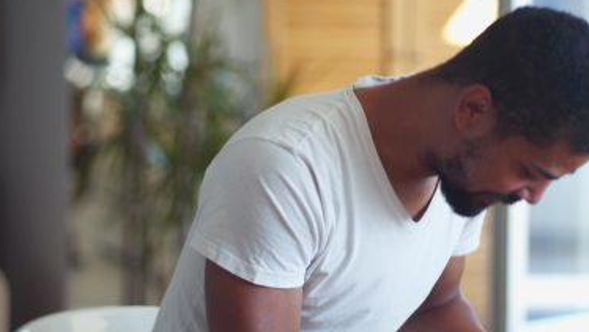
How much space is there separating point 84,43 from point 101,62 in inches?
23.4

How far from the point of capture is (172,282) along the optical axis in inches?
74.5

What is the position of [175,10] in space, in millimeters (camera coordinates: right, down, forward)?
(-589, -772, 7696)

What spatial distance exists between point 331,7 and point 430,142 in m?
3.28

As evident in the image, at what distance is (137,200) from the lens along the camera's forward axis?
4.73 metres

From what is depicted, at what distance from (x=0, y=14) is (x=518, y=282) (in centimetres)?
221

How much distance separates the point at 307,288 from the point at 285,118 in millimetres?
206

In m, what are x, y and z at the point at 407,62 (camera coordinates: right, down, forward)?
(0.37, -0.34, 5.03)

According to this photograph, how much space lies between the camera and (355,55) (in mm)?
5076

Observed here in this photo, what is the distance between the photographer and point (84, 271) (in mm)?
7198

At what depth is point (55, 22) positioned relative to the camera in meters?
5.04

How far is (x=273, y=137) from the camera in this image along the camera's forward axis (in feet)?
5.94

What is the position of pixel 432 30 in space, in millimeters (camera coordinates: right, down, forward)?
(451, -443, 5070)

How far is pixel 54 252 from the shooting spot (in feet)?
16.6

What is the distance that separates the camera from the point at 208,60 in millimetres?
4600

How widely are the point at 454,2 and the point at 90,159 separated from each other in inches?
51.3

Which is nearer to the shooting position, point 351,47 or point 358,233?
point 358,233

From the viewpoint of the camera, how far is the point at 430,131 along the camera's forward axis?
1.84 metres

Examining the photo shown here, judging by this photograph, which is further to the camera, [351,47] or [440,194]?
[351,47]

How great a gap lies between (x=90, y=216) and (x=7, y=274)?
2118 millimetres

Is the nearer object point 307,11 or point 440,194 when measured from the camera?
point 440,194
